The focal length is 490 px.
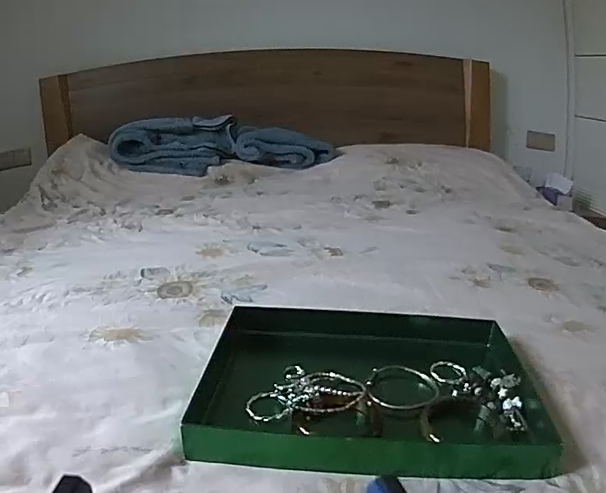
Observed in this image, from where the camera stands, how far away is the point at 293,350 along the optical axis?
503 mm

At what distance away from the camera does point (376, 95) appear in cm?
189.4

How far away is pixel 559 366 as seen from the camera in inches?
18.55

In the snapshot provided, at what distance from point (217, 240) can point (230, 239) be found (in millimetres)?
26

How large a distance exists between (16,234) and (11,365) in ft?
2.481

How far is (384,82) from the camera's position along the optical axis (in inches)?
74.32

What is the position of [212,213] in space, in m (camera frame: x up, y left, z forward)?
(0.083, 0.216, 1.161)

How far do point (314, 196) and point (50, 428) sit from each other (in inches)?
41.10

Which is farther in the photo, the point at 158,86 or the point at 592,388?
the point at 158,86

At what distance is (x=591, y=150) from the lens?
193.9cm

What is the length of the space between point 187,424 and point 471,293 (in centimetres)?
47.7

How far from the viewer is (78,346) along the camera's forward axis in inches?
19.78

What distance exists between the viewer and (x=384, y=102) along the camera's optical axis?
74.98 inches

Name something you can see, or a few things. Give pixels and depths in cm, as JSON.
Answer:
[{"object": "folded blue blanket", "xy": [213, 145], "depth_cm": 157.0}, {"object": "wooden headboard", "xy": [269, 90], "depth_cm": 185.5}, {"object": "green tray", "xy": [363, 457], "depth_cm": 32.3}]

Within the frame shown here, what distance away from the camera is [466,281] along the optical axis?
71.3 centimetres

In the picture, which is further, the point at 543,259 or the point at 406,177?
the point at 406,177

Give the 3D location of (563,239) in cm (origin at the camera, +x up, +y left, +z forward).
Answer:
(4.6, -60.4, 100.9)
